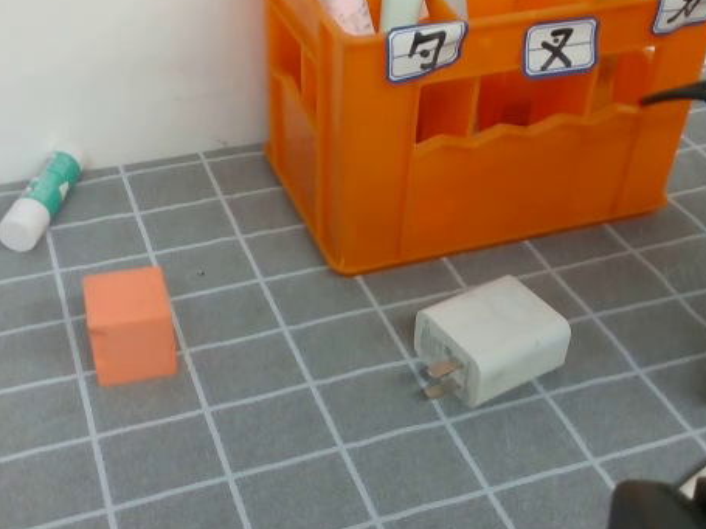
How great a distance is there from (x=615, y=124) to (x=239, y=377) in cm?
23.0

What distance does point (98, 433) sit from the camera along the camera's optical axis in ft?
1.305

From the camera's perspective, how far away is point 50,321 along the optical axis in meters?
0.456

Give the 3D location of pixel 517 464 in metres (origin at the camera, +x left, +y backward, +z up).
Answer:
(-0.069, -0.394, -0.084)

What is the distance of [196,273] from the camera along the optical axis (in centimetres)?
49.1

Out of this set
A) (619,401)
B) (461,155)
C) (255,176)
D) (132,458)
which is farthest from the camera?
(255,176)

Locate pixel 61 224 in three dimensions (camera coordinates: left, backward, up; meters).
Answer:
(0.164, -0.523, 0.023)

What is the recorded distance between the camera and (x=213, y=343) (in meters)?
0.448

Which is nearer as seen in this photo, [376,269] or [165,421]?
[165,421]

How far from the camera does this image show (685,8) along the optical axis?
1.497ft

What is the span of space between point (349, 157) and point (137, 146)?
0.187 meters

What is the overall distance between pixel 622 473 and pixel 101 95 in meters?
0.351

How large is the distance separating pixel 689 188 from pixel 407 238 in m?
0.196

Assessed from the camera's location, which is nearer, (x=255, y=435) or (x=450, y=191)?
(x=255, y=435)

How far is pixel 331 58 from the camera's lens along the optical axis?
1.398 ft

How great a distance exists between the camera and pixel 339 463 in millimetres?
389

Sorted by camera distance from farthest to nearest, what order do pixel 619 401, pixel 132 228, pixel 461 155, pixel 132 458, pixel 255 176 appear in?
pixel 255 176 → pixel 132 228 → pixel 461 155 → pixel 619 401 → pixel 132 458

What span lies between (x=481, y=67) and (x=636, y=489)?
34.8 centimetres

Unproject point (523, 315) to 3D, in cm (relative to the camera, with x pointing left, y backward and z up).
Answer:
(-7.7, -42.6, -2.3)

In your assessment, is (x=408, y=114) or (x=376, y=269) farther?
(x=376, y=269)

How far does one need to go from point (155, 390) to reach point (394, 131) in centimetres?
16.2

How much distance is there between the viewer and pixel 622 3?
1.452 feet

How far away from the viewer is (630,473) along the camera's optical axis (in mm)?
392
